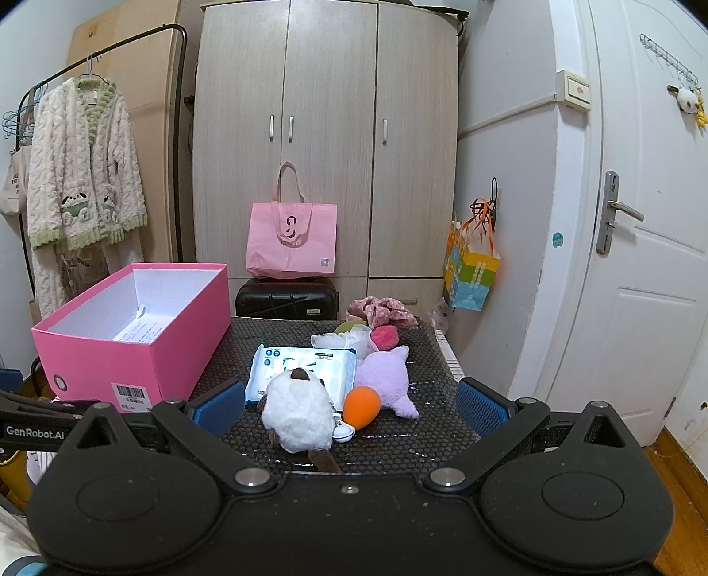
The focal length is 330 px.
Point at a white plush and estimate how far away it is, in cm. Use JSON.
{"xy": [298, 409], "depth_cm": 29.6}
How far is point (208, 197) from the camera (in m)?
1.16
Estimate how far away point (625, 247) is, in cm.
66.6
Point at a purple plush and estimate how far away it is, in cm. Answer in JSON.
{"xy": [382, 371], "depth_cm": 39.5}
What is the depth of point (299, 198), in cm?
120.7
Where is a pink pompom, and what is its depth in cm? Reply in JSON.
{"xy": [384, 336], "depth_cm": 48.5}
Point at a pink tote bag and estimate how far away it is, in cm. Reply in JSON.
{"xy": [291, 239], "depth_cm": 114.5}
